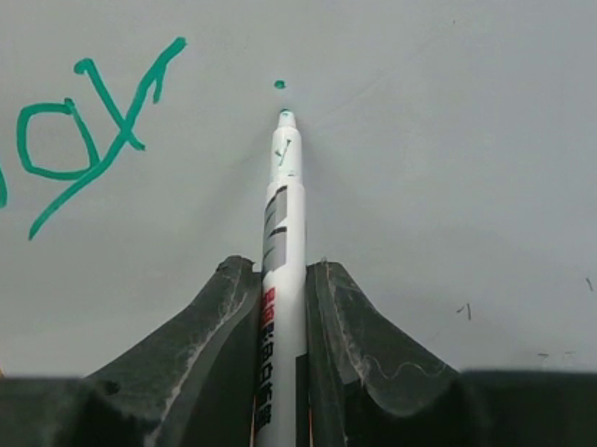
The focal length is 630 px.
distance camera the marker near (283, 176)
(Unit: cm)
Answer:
15.4 cm.
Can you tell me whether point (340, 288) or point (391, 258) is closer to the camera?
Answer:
Point (340, 288).
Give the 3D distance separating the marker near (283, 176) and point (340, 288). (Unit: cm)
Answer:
4.6 cm.
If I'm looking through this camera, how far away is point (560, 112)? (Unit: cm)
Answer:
17.9 cm.
